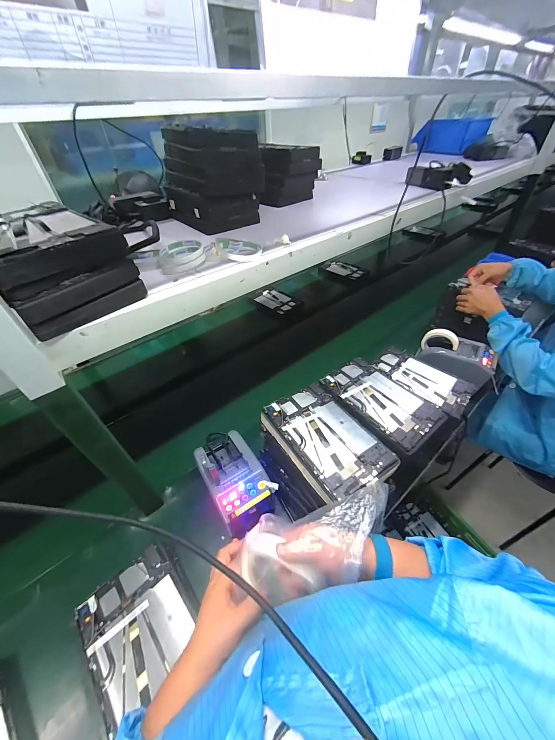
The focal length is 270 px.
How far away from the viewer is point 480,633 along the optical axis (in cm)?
17.5

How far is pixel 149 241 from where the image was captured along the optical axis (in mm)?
539

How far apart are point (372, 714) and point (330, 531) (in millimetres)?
142

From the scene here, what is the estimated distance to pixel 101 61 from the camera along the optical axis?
0.764 ft

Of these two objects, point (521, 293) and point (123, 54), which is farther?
point (521, 293)

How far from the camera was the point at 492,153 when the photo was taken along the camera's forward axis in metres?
1.200

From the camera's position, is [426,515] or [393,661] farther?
[426,515]

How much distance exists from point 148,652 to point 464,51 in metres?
2.955

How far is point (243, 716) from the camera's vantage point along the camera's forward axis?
0.187 m

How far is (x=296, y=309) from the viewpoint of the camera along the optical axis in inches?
49.95

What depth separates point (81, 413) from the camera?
38.7cm

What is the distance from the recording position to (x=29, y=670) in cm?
44.1

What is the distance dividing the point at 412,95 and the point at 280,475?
2.101 m

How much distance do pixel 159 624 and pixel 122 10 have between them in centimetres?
74.6

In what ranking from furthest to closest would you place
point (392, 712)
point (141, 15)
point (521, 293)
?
point (521, 293) → point (141, 15) → point (392, 712)

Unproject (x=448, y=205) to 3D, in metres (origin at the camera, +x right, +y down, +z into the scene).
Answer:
(0.537, -0.515, 0.849)

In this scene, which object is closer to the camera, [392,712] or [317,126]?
[392,712]

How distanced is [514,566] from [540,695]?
0.199 meters

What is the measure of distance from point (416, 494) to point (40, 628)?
3.913ft

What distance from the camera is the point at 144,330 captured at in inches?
16.83

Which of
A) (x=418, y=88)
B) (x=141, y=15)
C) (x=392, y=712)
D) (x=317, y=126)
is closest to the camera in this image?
(x=392, y=712)

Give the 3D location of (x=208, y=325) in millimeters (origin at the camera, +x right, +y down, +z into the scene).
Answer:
(-340, -220, 1323)

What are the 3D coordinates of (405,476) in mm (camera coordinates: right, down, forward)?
(307, 255, 648)
